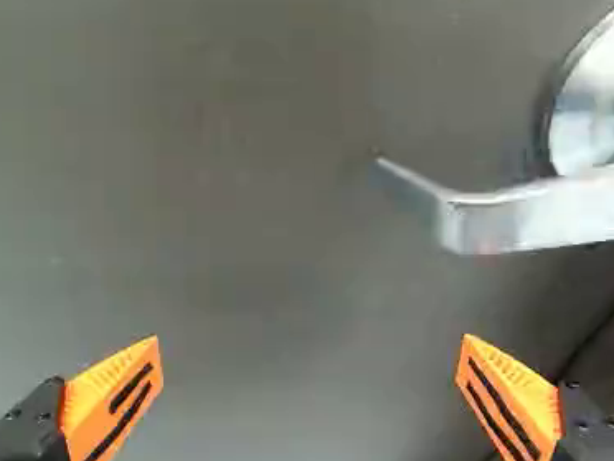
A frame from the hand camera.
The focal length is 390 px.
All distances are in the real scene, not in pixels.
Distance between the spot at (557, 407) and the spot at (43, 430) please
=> Just about 0.159 m.
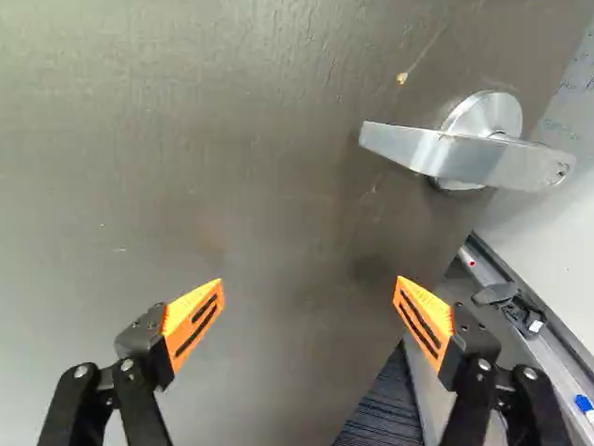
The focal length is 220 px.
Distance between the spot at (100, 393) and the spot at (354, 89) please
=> Just about 0.213 m.
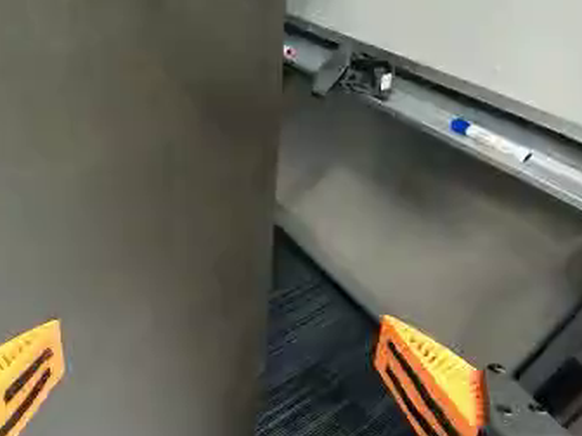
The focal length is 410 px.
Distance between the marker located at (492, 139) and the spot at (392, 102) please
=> Just about 0.178 m.
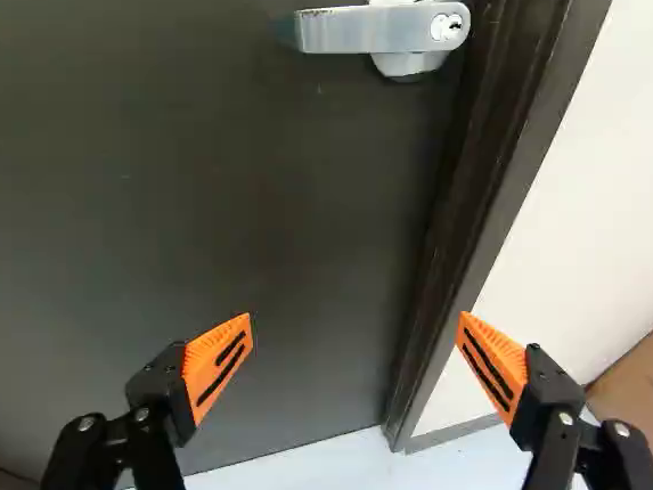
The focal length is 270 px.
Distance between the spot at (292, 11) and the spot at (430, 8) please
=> Just about 0.112 m.
